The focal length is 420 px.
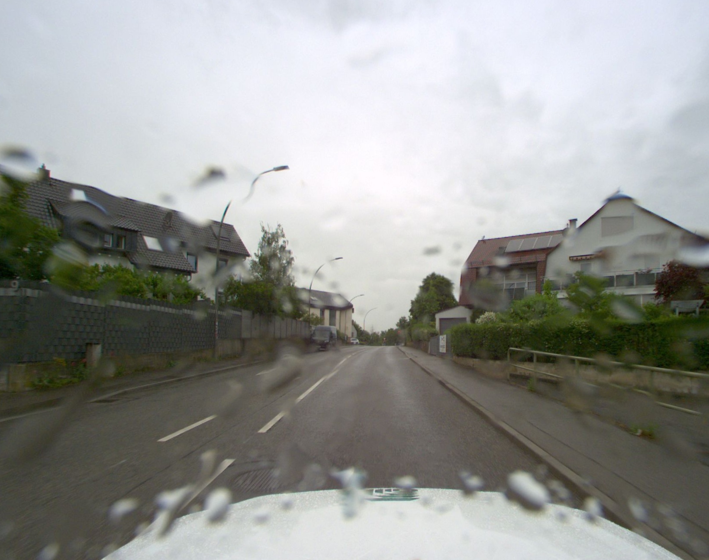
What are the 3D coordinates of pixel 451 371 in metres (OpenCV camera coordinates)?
(3.75, 3.46, 15.65)

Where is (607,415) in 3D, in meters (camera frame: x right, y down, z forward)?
(4.18, 2.20, 6.47)

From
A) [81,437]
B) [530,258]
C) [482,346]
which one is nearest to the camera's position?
[81,437]

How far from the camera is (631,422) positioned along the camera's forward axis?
5614mm

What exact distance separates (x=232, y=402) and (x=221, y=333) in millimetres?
13951

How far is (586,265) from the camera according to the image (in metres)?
29.5

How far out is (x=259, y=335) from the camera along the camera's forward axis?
29853mm

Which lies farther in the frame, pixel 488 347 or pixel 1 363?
pixel 488 347

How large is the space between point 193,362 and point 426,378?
11034mm

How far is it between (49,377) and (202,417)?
20.2ft

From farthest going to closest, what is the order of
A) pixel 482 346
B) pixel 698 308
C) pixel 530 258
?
1. pixel 530 258
2. pixel 698 308
3. pixel 482 346

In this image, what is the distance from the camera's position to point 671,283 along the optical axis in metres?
20.7

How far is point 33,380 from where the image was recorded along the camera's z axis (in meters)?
10.7

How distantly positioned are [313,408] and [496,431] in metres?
3.88

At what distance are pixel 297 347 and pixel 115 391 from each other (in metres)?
29.7

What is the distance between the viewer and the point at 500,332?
14.5 meters

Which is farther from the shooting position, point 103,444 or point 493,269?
point 493,269

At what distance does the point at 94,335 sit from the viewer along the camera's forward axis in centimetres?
1320

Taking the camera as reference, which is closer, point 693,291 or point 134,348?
point 134,348

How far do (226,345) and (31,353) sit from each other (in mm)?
12553

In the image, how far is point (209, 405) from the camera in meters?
9.21

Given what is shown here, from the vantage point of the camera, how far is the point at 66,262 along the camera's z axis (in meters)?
14.4

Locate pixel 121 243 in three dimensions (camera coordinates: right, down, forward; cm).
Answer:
(-1463, -214, 2794)
